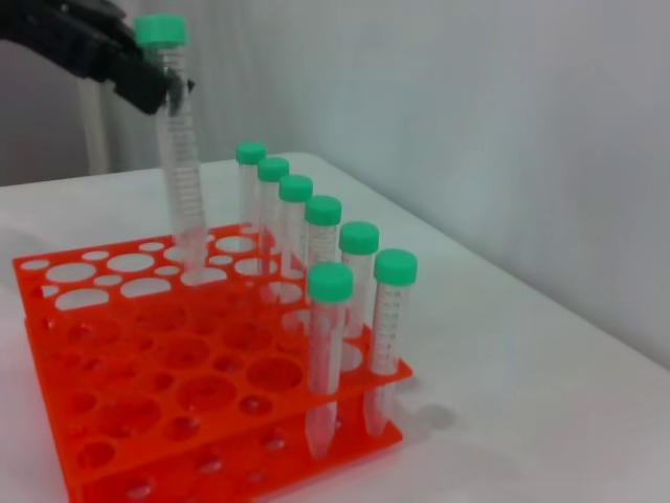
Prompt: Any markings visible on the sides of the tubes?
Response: Graduation lines

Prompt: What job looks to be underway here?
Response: Placing or removing tubes in a rack

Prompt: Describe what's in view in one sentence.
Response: A dark gripper holds a clear green-capped tube above a red rack on a white surface, with a row of similar tubes standing along the rack's right side.

Prompt: Tell me the distance between the camera and the point at (252, 94).
Response: 36.4 in.

Prompt: Which is further off, the point at (473, 374) or the rack located at (156, 356)?
Response: The point at (473, 374).

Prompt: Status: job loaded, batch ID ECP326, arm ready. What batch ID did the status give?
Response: The batch ID is ECP326.

